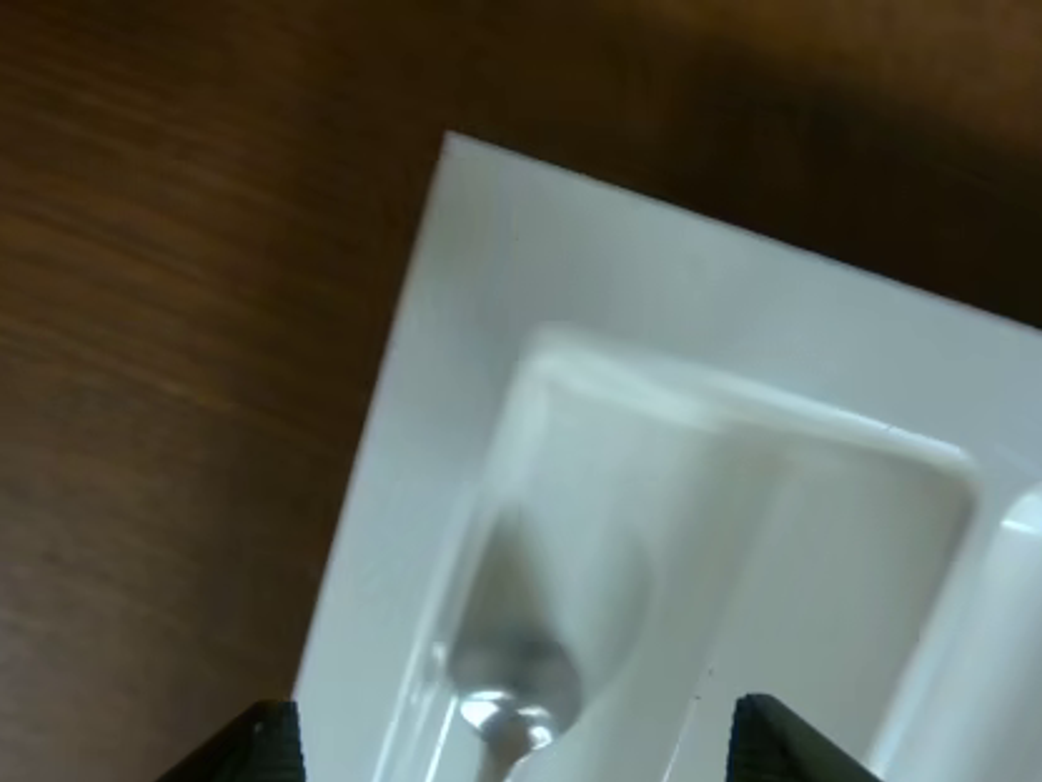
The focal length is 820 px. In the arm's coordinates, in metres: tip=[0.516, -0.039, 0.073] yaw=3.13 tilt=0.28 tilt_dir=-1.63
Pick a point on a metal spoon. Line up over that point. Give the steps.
Metal spoon: pixel (514, 677)
Spot straight below the gripper: (511, 551)
Offset right in the picture ~ 0.000 m
Offset up in the picture ~ -0.029 m
Picture right, in the arm's axes = (cos(yaw), sin(yaw)) = (cos(3.13), sin(3.13)) = (-1.000, 0.012)
Picture up, in the arm's axes = (-sin(yaw), cos(yaw)) = (-0.012, -1.000)
Move = offset right * picture right + offset up * picture up = 0.000 * (-1.000, 0.012) + (-0.029) * (-0.012, -1.000) = (0.000, 0.029) m
New position = tip + move = (0.516, -0.039) + (0.000, 0.029) = (0.516, -0.010) m
Distance to move = sqrt(0.000**2 + 0.029**2) = 0.029 m
Already lined up (within 0.02 m)? 0.029 >= 0.02, so no
